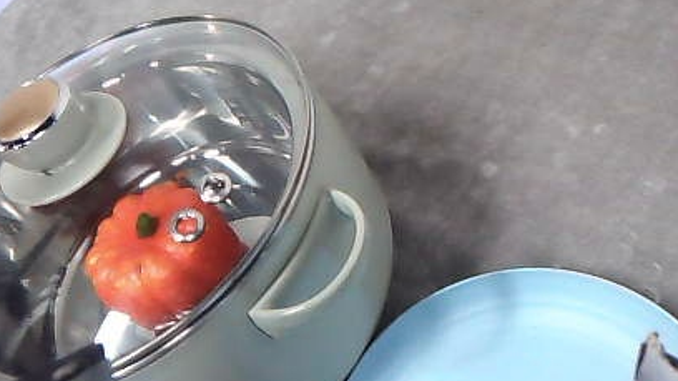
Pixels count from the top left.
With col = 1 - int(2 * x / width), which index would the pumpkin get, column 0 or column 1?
column 1
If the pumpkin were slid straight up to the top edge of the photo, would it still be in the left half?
yes
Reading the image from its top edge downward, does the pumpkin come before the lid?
no
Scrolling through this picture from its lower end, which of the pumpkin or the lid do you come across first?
the pumpkin
